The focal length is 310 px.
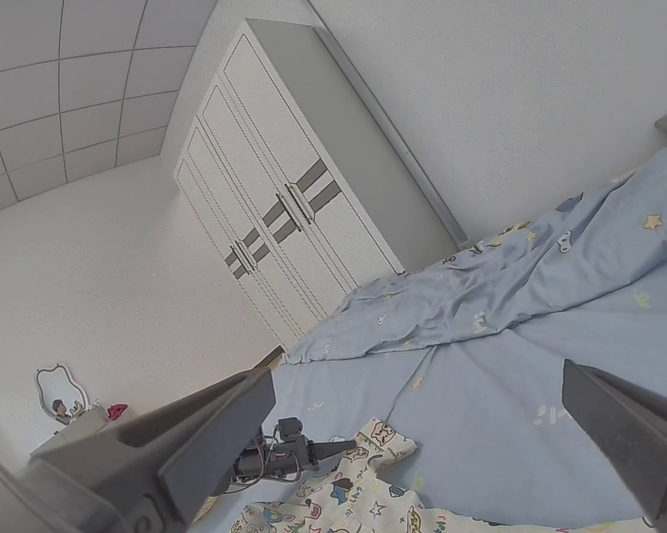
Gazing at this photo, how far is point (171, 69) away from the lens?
8.220ft

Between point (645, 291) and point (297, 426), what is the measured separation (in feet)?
2.020

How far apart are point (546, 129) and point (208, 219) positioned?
236.4 centimetres

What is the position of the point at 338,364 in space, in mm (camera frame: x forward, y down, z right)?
(982, 305, 10)

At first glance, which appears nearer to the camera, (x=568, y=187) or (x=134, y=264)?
(x=568, y=187)

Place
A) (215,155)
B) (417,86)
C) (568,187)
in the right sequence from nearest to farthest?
(568,187), (417,86), (215,155)

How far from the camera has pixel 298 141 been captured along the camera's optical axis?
1449mm

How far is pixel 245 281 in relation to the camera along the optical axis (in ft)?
8.105

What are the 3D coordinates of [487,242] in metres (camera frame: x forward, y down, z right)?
(0.982, -0.071, 0.523)

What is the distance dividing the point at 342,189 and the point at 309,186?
0.208 metres

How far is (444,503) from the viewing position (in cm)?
31.6

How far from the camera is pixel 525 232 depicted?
0.678 m

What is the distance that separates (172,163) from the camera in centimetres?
361.7

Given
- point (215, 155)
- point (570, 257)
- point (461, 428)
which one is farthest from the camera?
point (215, 155)

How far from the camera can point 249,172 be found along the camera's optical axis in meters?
1.809

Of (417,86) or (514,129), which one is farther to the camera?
(417,86)

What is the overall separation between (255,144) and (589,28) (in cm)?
174.9

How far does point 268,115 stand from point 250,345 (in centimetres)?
280.0

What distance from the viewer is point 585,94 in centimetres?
91.9

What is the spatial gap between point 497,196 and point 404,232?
53.5 centimetres

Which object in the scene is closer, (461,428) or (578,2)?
(461,428)

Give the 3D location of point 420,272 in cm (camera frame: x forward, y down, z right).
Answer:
(119.4, 2.8, 33.5)

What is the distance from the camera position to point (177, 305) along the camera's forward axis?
11.171ft
